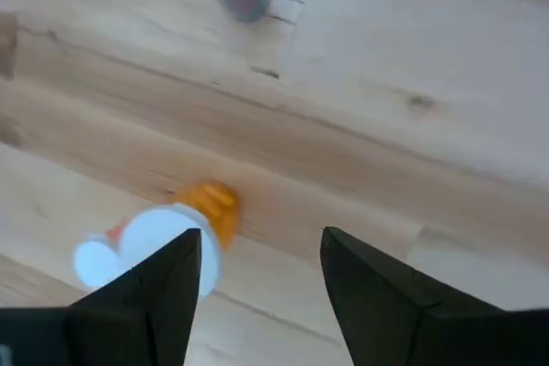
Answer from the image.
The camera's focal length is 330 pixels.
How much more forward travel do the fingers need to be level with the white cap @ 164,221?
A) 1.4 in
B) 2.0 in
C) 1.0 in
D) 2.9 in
C)

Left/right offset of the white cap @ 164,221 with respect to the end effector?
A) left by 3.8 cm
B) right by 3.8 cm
A)

